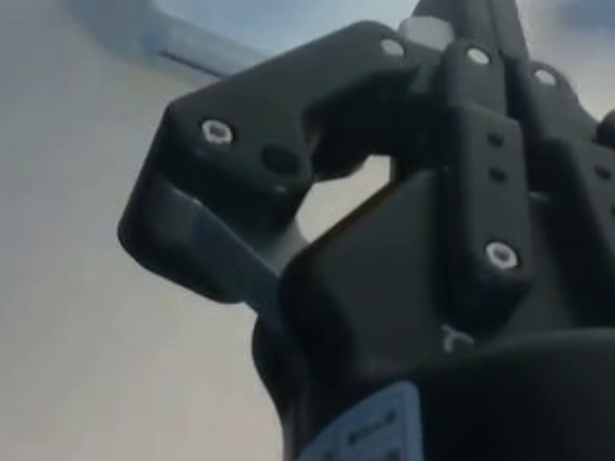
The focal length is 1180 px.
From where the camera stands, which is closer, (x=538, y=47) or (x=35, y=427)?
(x=538, y=47)

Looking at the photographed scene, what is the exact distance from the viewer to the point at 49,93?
33.7 cm

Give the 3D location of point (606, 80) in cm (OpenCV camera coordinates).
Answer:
(8.5, -4.3, 33.3)

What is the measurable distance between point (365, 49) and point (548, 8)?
0.144 m

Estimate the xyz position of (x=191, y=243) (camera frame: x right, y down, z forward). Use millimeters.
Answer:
(-16, 2, 161)

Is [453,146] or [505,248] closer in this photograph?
[505,248]

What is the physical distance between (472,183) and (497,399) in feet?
0.156

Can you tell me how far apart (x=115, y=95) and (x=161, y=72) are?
0.63 inches

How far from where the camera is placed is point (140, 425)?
0.422m

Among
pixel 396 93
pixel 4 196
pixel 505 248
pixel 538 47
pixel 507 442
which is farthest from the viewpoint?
pixel 4 196

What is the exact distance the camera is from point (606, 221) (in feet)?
0.513

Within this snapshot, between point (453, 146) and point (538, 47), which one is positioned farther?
point (538, 47)

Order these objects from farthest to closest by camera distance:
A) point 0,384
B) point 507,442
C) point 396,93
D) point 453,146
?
point 0,384 > point 396,93 > point 453,146 > point 507,442

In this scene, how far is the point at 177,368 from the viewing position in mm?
405

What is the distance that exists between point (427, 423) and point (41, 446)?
332 mm

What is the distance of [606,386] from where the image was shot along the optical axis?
116 mm

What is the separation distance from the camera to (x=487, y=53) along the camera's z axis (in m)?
0.201

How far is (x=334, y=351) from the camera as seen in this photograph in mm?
135

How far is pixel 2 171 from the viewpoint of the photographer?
0.353 metres

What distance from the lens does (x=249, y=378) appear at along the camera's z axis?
1.344 ft

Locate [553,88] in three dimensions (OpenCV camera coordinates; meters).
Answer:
(0.042, -0.024, 0.200)

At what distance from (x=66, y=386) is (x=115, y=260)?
59mm

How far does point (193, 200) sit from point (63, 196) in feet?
0.685
